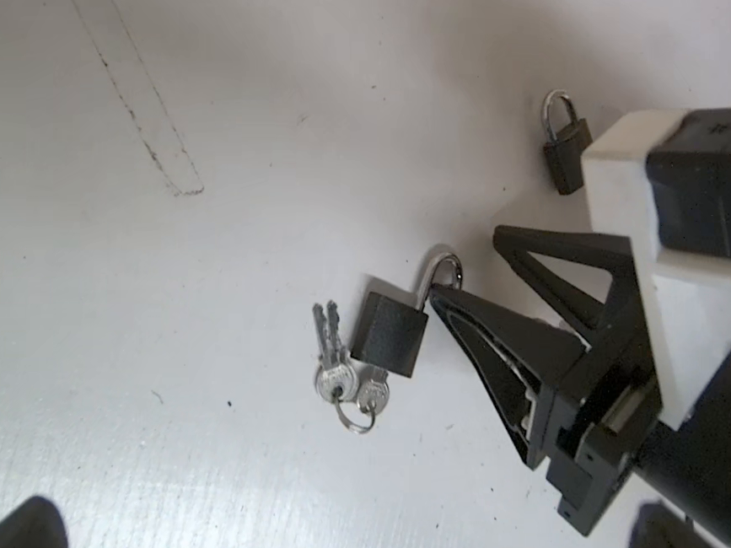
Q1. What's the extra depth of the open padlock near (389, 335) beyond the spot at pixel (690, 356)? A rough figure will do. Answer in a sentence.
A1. The open padlock near (389, 335) is more remote from the camera than the spot at pixel (690, 356) by 71 mm.

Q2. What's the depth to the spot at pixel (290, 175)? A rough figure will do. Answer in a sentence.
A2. The spot at pixel (290, 175) lies at roughly 226 mm from the camera.

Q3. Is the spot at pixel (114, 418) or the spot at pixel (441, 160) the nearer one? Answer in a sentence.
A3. Between the spot at pixel (114, 418) and the spot at pixel (441, 160), the one that comes first in depth is the spot at pixel (114, 418).

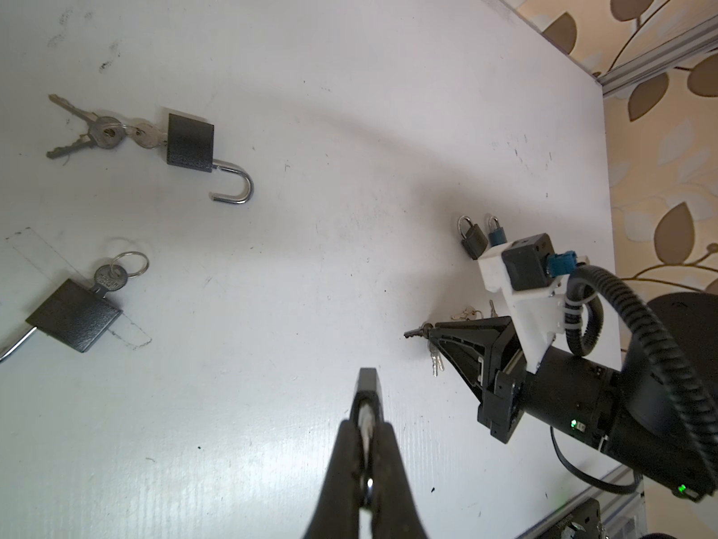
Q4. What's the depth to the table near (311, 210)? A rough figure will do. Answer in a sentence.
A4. The table near (311, 210) lies at roughly 270 mm from the camera.

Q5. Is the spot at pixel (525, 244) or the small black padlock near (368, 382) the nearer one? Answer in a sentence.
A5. Between the spot at pixel (525, 244) and the small black padlock near (368, 382), the one that comes first in depth is the small black padlock near (368, 382).

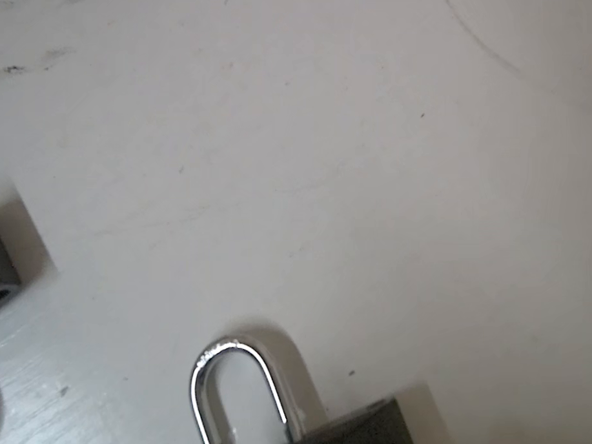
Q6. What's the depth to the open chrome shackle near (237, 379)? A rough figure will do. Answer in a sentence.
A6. The open chrome shackle near (237, 379) lies at roughly 121 mm from the camera.

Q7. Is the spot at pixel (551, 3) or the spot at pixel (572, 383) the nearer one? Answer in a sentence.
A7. Between the spot at pixel (551, 3) and the spot at pixel (572, 383), the one that comes first in depth is the spot at pixel (572, 383).

